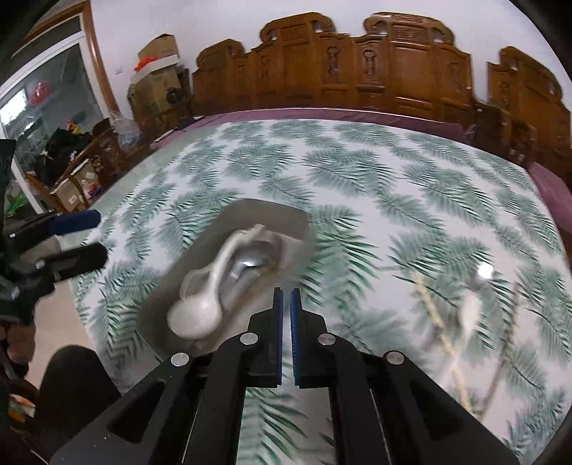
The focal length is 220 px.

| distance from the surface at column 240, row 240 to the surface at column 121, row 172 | 1.425 metres |
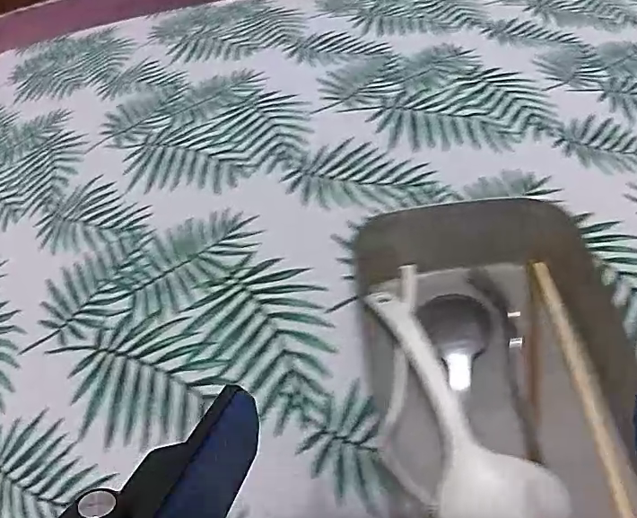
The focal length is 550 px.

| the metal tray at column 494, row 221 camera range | 0.295 metres |
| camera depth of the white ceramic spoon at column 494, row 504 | 0.209 metres |
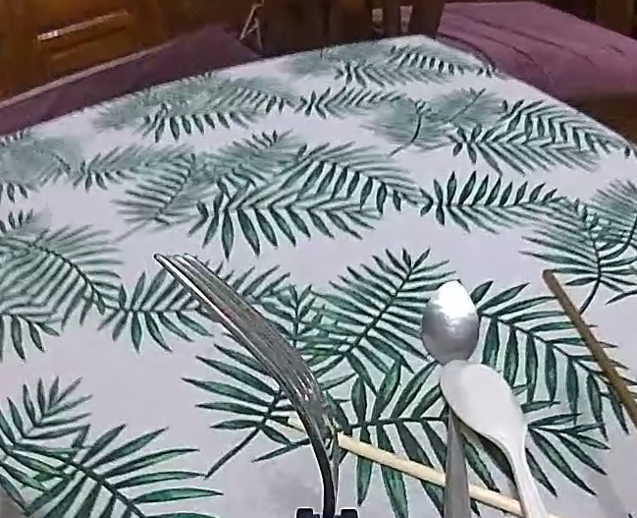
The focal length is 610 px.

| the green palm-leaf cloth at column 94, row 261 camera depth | 0.378 metres |
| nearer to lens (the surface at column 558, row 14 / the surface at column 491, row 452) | The surface at column 491, row 452 |
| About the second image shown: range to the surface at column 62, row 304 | 0.351 metres |
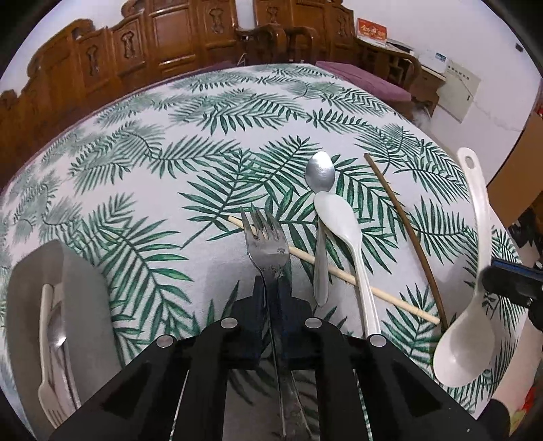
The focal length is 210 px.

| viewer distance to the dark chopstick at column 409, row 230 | 0.163 metres |
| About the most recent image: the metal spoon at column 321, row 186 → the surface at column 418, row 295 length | 0.128 metres |
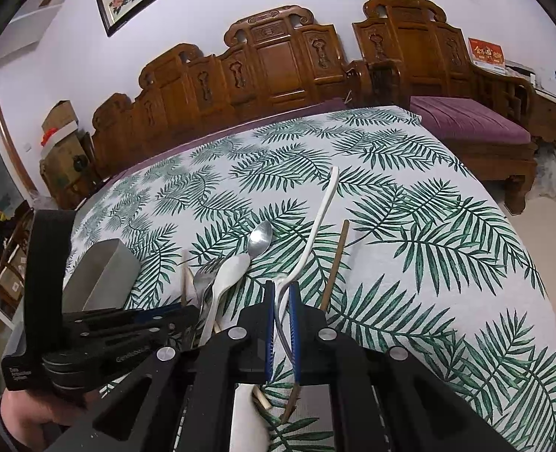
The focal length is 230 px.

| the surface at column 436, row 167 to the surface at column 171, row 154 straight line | 1.353 metres |
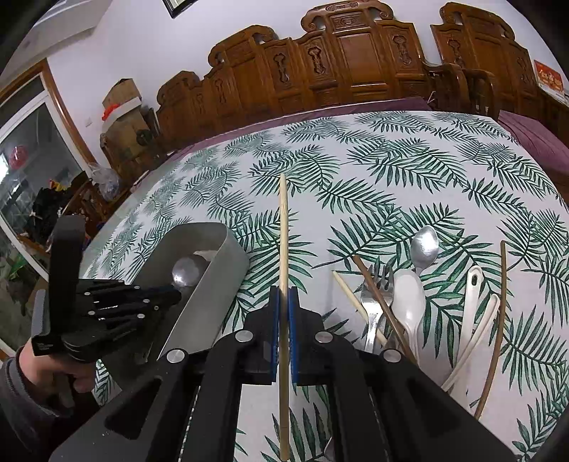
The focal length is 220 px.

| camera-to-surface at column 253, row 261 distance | 0.257 metres |
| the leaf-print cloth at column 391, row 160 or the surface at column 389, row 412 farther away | The leaf-print cloth at column 391, row 160 |
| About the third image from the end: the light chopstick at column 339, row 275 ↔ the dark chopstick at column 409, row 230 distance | 0.088 metres |
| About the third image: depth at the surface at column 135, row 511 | 0.228 metres |
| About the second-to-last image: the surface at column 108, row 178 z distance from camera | 1.590 metres |
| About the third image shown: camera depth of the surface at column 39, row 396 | 0.285 metres |
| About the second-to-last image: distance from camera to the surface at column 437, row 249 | 0.185 metres |
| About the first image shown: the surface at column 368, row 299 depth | 0.214 metres |
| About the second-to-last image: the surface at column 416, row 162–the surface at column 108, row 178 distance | 2.167 metres |
